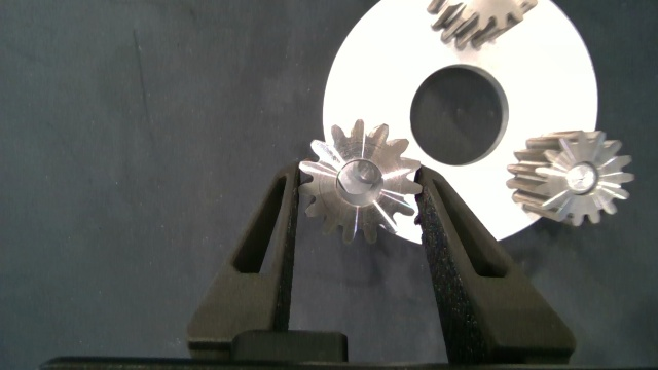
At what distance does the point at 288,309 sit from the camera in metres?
0.085

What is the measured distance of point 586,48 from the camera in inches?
6.68

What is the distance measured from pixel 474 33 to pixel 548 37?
0.048m

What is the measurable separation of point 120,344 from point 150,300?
34 millimetres

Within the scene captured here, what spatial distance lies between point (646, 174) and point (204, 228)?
0.241 m

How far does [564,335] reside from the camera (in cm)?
6.4

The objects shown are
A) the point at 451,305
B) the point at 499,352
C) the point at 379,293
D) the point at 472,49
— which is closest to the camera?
the point at 499,352

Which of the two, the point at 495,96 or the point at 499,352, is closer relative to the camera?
the point at 499,352

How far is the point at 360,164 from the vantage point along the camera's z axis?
111 mm

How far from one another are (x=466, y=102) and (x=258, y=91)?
0.109 metres

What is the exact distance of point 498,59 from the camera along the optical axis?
0.538ft

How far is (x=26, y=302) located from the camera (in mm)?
192

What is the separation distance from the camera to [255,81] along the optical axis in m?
0.174

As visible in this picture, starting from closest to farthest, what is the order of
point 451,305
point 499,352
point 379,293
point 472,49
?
point 499,352 → point 451,305 → point 472,49 → point 379,293

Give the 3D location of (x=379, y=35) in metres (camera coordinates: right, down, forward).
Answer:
(0.025, -0.073, 0.162)

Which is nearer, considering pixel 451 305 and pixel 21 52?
pixel 451 305

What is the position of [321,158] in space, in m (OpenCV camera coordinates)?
(-0.002, -0.009, 0.112)

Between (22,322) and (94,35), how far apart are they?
170 millimetres

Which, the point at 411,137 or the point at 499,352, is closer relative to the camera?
the point at 499,352

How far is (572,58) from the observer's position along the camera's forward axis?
0.163 metres

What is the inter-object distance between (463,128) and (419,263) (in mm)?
77

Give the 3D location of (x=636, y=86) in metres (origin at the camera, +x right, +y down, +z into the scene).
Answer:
(0.160, -0.051, 0.172)

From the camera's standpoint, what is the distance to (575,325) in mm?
190
